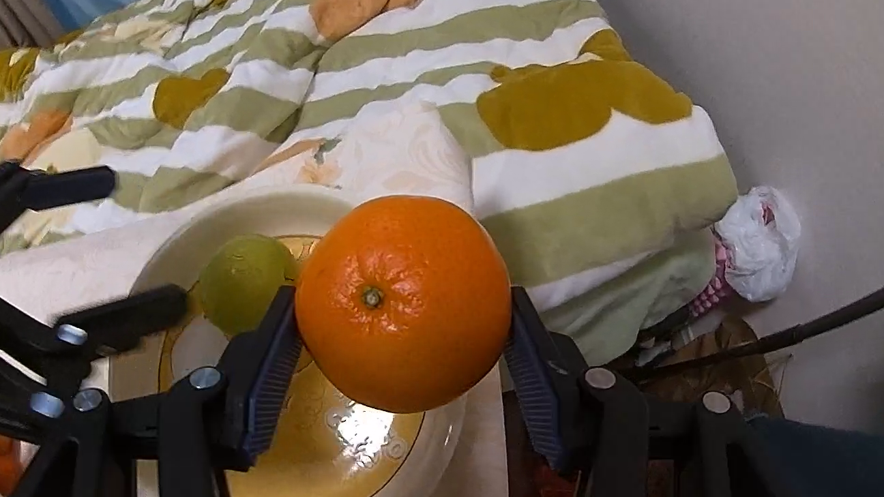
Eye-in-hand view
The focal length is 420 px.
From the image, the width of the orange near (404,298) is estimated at 0.052 m.
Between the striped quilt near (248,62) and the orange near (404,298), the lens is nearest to the orange.
